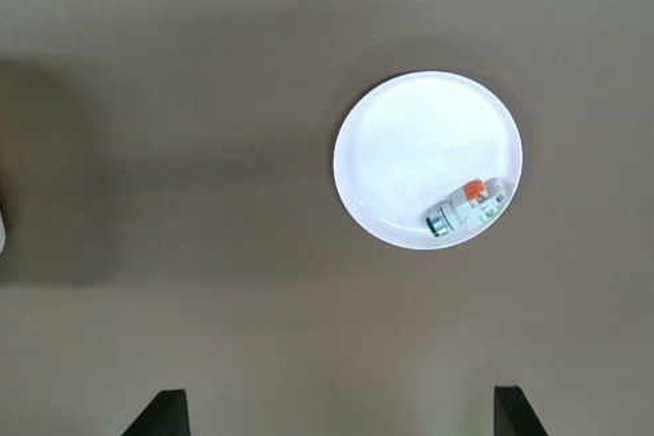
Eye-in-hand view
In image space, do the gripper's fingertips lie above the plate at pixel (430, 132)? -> No.
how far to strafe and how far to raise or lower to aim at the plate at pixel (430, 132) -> In the plane at right angles to the fingers, the tool must move to align with the plate by 68 millimetres right and 94 millimetres up.
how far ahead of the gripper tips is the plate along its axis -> In the gripper's forward direction, the gap from the tips to the plate measures 357 millimetres.
